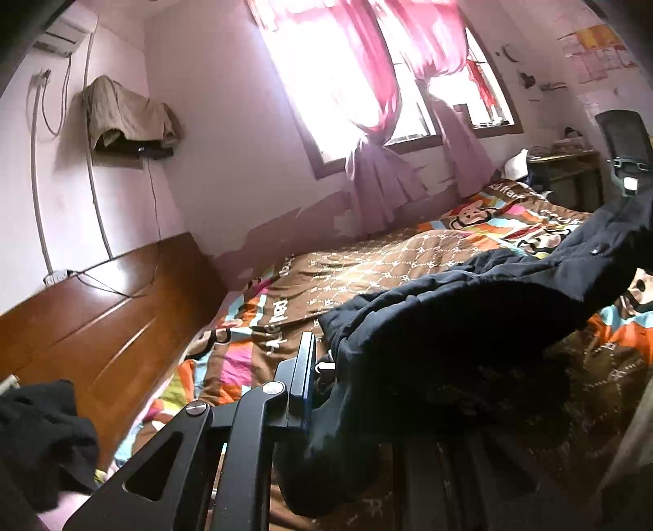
Along the optical axis, what's the offset from the spot at x=258, y=429 to the bed located at x=392, y=262? Say it as you would aloud.
Answer:
three feet
the spot at x=209, y=125 further from lens than the spot at x=256, y=370
Answer:
yes
Work out which of the spot at x=234, y=252 and the spot at x=224, y=308 is closer to the camera.
Answer:
the spot at x=224, y=308
what depth is the spot at x=429, y=137 at
Say it as you would aloud.
Answer:
four feet
Tell me the distance from the viewpoint to the spot at x=483, y=108. Say it as you would aloud.
Answer:
four feet
